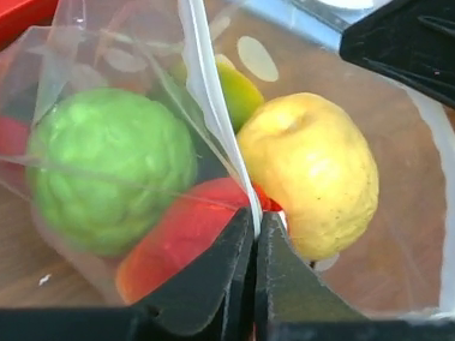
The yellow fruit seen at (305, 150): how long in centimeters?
7.5 cm
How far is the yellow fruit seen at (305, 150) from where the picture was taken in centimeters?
19.9 cm
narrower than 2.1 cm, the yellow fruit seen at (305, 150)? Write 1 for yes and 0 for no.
0
